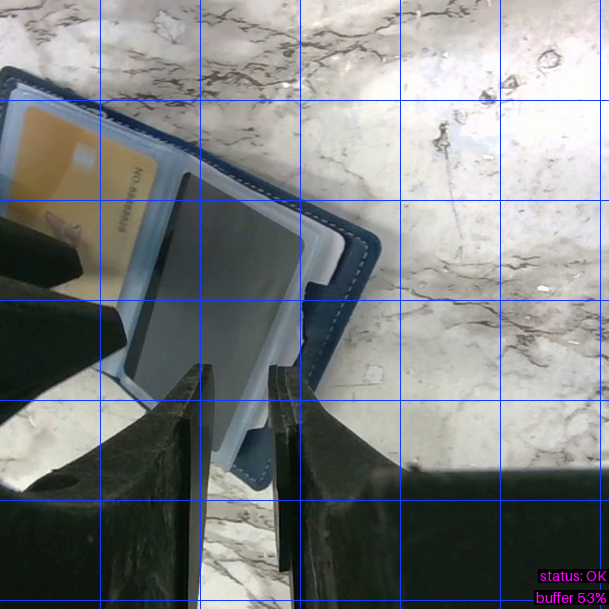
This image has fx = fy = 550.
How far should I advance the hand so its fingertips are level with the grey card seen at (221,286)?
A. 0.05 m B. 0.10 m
A.
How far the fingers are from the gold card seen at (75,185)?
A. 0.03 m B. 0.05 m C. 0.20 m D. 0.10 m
D.
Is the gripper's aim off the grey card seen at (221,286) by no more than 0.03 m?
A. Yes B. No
A.
